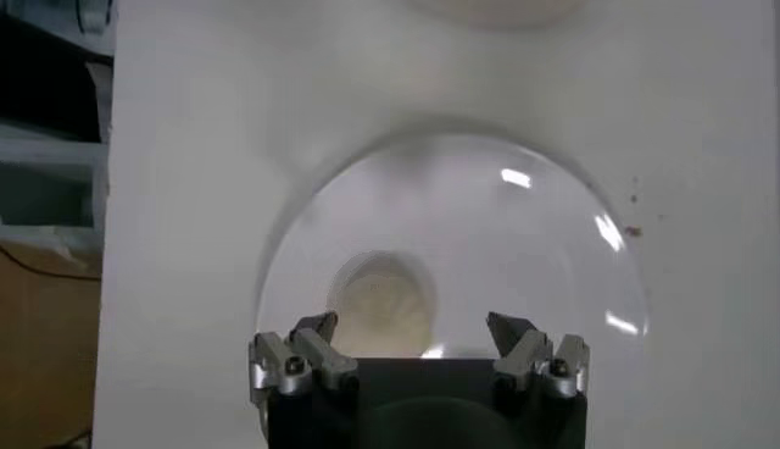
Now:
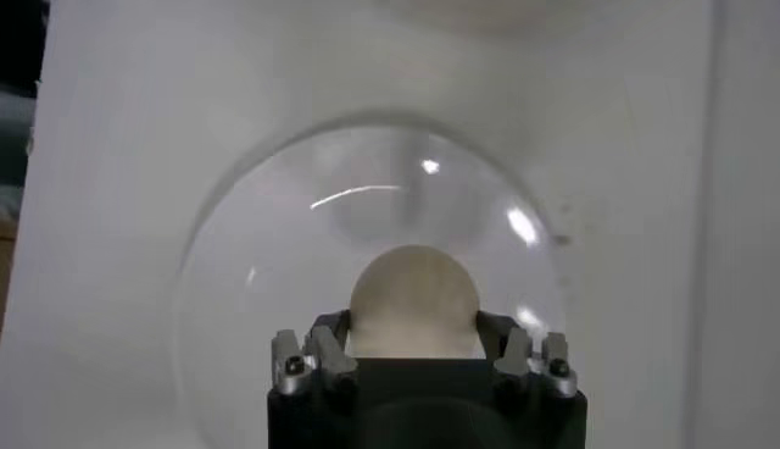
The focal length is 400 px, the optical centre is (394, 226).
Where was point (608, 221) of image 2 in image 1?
[681, 206]
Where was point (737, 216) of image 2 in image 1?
out of view
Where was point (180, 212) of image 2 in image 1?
[250, 240]
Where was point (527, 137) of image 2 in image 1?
[585, 128]
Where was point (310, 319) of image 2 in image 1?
[385, 335]
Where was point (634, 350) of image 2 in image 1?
[724, 341]
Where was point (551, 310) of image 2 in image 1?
[631, 305]
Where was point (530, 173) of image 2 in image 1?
[593, 165]
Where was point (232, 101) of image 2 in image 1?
[288, 126]
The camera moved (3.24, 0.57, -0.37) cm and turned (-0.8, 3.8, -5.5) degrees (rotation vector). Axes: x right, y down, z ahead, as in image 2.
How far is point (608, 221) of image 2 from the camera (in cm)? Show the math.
Match in image 1: (681, 206)
Lens distortion: small
With the camera's turn undone = (681, 206) rotated by (0.8, -3.8, 5.5) degrees = (644, 227)
Shift in x = 644 − 608 = 36 px
Pixels from centre = 644 − 394 = 250 px
Depth = (focal length × move right − pixels from centre × move ahead) ÷ shift = (400 × 3.24 − 250 × (-0.37)) ÷ 36 = (1296 − (-92.5)) ÷ 36 = 1388.5 ÷ 36 = 38.6 cm
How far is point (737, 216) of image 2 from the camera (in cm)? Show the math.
Match in image 1: out of view, so can't triangulate
Estimated depth ≈ 39.2 cm
